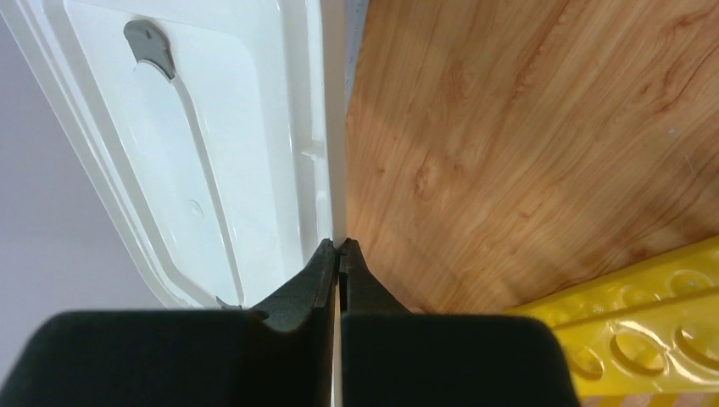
In camera coordinates, the spot at pixel x=504, y=25 has a depth of 27.2 cm.
Ranking the spot at pixel x=474, y=270 and the spot at pixel x=510, y=68 by depth, the farther comes out as the spot at pixel x=474, y=270.
From where the picture was taken, the spot at pixel x=571, y=348 is about 20.1 cm away.
From the viewpoint of this photo, the spot at pixel x=233, y=131 is 15.6 cm away.
The spot at pixel x=362, y=236 and the spot at pixel x=409, y=159 differ in depth, and the closer of them is the spot at pixel x=409, y=159.
